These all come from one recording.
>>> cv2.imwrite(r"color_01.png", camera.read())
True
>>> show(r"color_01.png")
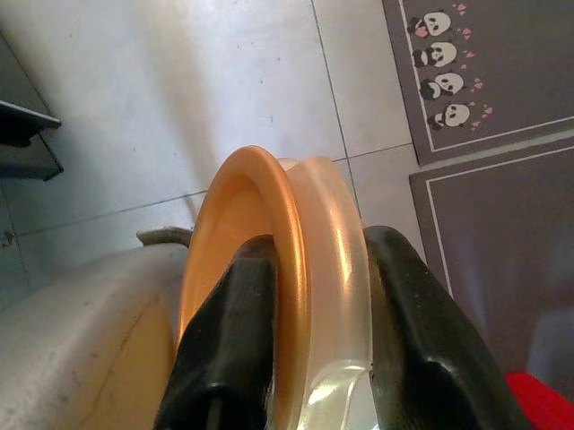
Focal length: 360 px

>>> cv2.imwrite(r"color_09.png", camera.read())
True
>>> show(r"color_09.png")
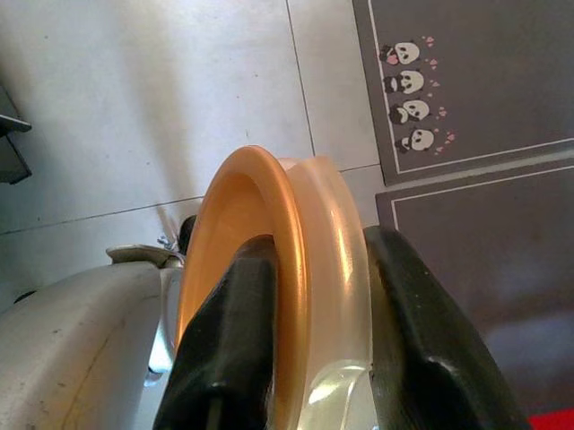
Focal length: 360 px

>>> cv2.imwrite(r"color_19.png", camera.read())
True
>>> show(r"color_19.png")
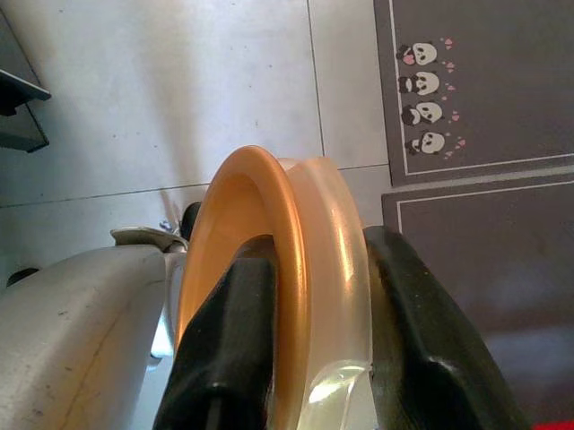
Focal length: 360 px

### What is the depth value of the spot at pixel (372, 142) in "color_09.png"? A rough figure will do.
~64 cm

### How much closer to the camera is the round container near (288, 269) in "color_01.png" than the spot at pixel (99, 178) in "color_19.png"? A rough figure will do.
52 cm

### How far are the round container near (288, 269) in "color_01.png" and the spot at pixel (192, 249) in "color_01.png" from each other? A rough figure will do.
~12 cm

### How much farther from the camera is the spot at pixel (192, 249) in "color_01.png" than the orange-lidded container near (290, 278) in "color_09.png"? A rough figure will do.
11 cm

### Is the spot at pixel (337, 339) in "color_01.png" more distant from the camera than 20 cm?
no

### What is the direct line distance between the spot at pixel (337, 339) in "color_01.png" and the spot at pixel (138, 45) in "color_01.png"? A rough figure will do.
~63 cm

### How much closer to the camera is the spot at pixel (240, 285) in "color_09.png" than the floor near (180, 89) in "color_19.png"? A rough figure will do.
53 cm

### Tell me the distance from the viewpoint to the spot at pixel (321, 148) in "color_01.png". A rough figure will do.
~61 cm

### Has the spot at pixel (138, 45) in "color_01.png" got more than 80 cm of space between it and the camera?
no

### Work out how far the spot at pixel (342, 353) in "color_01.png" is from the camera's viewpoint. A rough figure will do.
~8 cm

